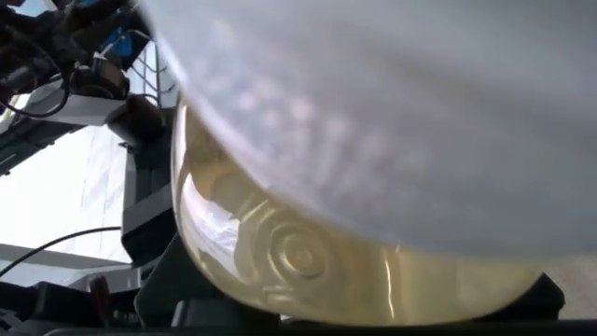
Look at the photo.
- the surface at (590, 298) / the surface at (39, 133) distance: 30 inches.
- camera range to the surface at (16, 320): 12 inches.
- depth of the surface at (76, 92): 19 inches.
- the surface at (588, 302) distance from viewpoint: 9 inches.
